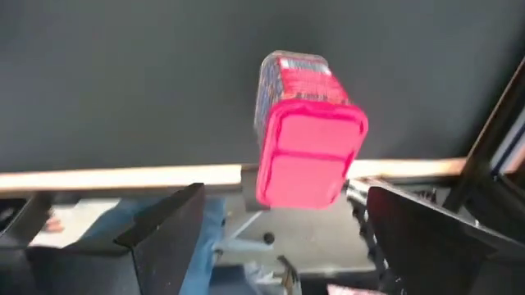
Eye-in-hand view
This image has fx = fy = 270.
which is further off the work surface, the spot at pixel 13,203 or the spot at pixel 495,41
It's the spot at pixel 13,203.
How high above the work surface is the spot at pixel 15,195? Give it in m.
It's 0.016 m up.
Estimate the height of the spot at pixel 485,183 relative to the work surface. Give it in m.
It's 0.023 m up.
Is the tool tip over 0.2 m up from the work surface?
no
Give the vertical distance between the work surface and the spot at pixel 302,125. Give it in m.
Its height is 0.081 m.
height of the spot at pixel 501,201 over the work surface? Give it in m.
Its height is 0.044 m.
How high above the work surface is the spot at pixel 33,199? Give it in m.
It's 0.019 m up.
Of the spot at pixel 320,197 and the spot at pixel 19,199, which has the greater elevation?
The spot at pixel 320,197 is higher.
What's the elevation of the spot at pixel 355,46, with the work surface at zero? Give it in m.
It's 0.000 m up.
